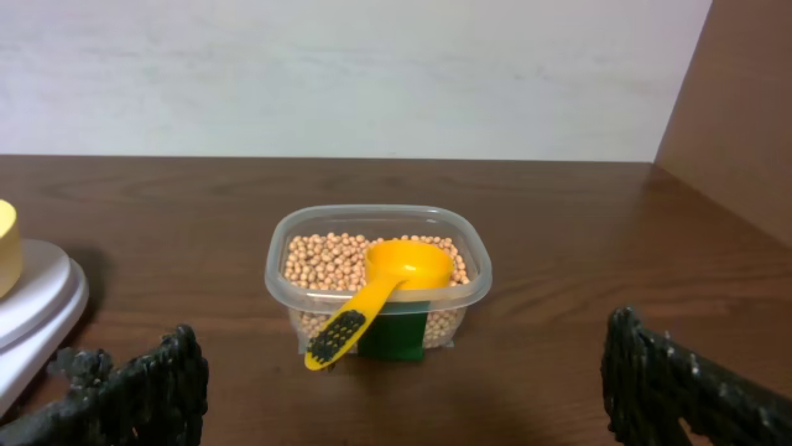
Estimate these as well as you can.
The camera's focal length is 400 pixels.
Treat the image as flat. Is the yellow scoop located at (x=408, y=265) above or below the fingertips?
above
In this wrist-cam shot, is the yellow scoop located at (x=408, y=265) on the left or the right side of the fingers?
right
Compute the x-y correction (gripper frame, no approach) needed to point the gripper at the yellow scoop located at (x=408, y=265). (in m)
right by 0.011 meters / down by 0.079 meters
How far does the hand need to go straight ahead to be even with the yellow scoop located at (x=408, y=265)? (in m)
about 0.180 meters
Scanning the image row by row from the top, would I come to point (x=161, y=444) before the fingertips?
no
